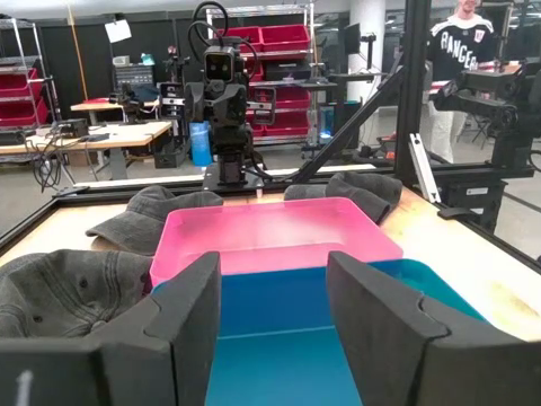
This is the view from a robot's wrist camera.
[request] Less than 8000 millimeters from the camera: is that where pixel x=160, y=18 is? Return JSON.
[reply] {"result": true}
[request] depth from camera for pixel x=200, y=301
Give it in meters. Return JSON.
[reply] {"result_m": 0.075}
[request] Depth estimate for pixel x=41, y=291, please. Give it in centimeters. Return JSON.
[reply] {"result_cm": 36.9}
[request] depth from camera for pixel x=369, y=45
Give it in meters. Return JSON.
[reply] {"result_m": 3.657}
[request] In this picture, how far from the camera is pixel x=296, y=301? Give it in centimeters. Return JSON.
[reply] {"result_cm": 34.6}
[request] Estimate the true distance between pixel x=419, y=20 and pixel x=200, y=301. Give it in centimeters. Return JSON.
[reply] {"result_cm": 79.2}
